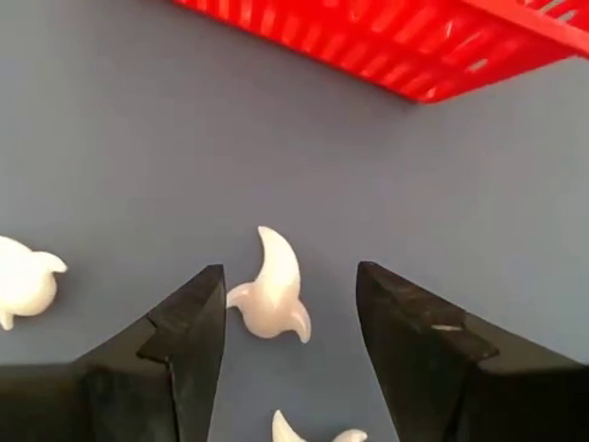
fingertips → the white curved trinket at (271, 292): 0.4 inches
